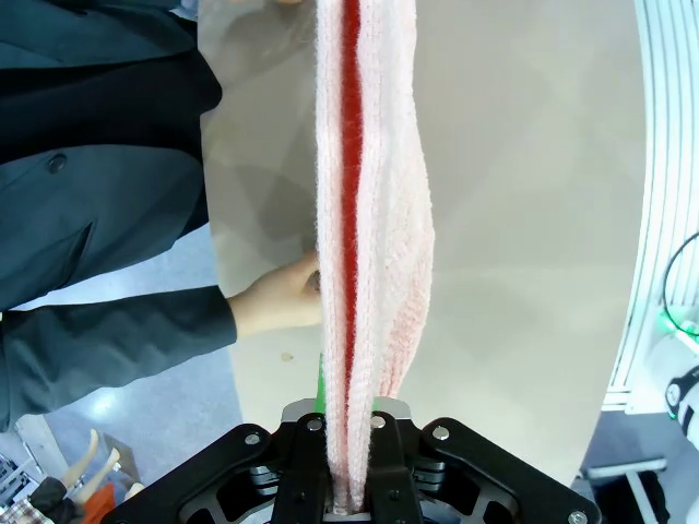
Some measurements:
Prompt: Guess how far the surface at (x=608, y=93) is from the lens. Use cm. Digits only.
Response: 37.9

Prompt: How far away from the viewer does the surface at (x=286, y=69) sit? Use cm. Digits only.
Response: 45.9

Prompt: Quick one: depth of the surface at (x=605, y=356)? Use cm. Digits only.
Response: 47.7

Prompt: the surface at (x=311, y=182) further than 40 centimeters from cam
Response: Yes.

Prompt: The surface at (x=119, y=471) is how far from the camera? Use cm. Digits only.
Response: 230.0

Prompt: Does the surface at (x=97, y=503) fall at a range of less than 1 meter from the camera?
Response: No.

